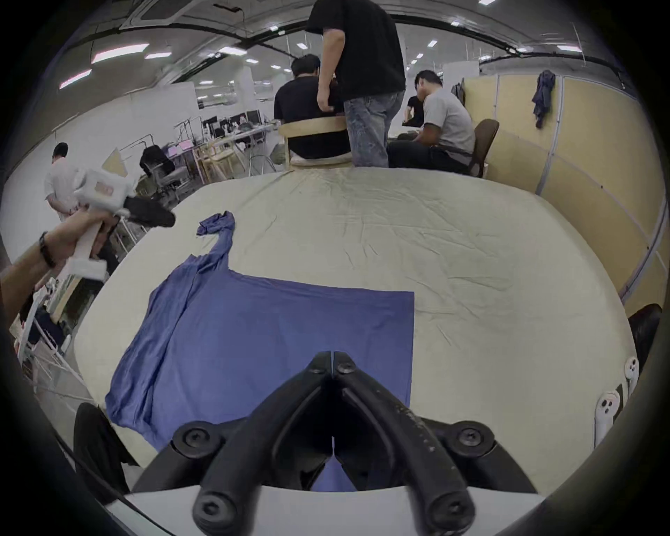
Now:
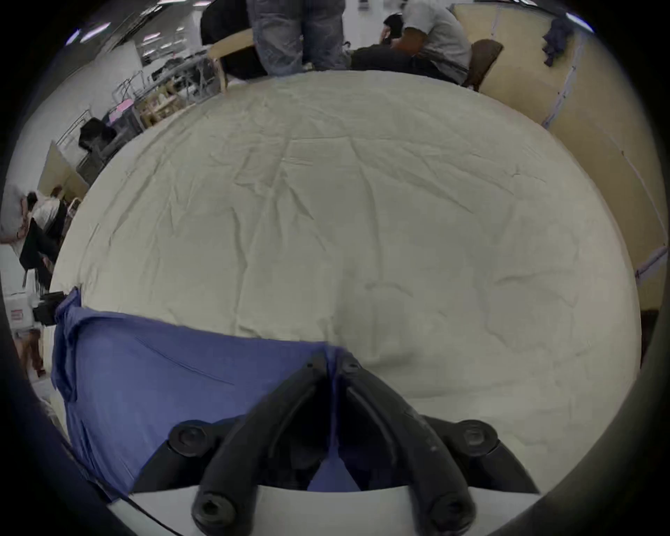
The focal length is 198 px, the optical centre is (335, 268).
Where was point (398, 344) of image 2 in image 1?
[412, 292]
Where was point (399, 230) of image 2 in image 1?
[412, 261]
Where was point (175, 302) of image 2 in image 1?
[323, 277]
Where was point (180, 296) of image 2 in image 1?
[326, 276]
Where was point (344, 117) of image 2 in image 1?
[391, 212]
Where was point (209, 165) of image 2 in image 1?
[324, 225]
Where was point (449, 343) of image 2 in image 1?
[429, 293]
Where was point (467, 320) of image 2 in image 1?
[436, 288]
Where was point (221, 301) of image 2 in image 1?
[349, 278]
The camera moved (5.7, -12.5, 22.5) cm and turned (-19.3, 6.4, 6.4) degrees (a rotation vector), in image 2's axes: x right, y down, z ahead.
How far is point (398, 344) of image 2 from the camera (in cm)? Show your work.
In image 1: (412, 292)
Lens distortion: small
Without the rotation = (412, 292) rotated by (19.3, -6.4, -6.4) degrees = (387, 217)
Shift in y = 217 − 344 = -127 px
Pixels from centre = 217 − 268 = -51 px
Depth = (focal length × move down − pixels from centre × move ahead) ÷ shift = (198 × (-12.5) − (-51) × 22.5) ÷ (-127) = (-2475 − (-1147.5)) ÷ (-127) = -1327.5 ÷ (-127) = 10.5 cm
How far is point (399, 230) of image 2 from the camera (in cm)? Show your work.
In image 1: (412, 261)
Lens distortion: small
Without the rotation = (412, 261) rotated by (19.3, -6.4, -6.4) degrees = (387, 184)
Shift in y = 184 − 230 = -46 px
Pixels from centre = 184 − 268 = -84 px
Depth = (focal length × move down − pixels from centre × move ahead) ÷ shift = (198 × (-12.5) − (-84) × 22.5) ÷ (-46) = (-2475 − (-1890)) ÷ (-46) = -585 ÷ (-46) = 12.7 cm
